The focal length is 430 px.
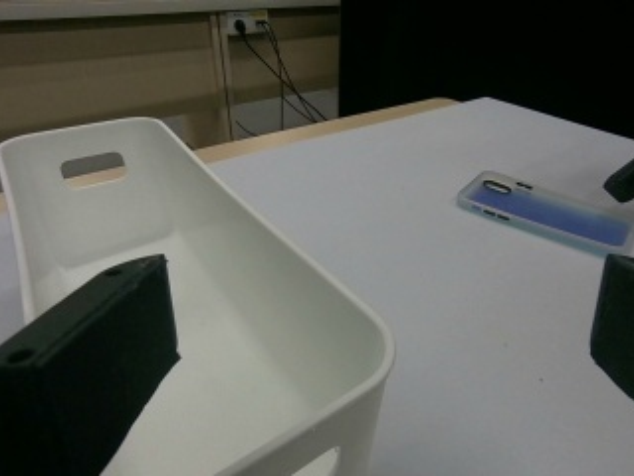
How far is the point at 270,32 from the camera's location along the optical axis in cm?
166.9

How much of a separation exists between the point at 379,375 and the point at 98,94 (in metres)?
1.668

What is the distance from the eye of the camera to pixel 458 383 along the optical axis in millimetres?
234

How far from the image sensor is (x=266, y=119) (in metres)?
1.875

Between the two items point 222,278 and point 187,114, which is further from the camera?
point 187,114

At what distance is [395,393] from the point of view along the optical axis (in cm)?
22.9

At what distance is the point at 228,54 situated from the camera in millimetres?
1653

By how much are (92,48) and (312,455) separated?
5.393ft

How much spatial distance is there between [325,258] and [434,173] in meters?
0.202

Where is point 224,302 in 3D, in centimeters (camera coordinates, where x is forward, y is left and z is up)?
(28.8, 6.0, -4.2)

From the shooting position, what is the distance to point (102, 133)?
1.010 ft

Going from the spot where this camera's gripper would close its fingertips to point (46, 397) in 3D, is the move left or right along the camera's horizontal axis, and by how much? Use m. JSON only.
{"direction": "left", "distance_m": 0.053}

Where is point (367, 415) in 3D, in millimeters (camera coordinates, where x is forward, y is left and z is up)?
(127, -15, -53)

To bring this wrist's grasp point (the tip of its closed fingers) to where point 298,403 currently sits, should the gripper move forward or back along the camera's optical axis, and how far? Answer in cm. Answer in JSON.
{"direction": "forward", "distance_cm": 11.3}

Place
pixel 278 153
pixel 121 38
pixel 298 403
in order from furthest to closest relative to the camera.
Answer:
pixel 121 38, pixel 278 153, pixel 298 403

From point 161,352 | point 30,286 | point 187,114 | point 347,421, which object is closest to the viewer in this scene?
point 161,352

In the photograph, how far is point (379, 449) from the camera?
20.2cm

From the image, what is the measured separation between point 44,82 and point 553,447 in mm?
1667

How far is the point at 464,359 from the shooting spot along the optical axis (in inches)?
9.78

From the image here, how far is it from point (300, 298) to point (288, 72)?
1778 mm

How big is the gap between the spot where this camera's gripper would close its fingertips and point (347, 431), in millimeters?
51

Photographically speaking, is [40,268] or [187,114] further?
[187,114]

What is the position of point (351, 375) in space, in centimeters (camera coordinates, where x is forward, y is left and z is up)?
(17.1, -1.4, -5.5)

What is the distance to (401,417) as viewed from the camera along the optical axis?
0.217 meters

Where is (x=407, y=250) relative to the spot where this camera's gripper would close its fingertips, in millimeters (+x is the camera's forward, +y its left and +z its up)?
(229, -55, -3)

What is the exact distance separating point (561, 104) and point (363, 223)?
1014 mm

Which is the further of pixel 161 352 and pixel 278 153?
pixel 278 153
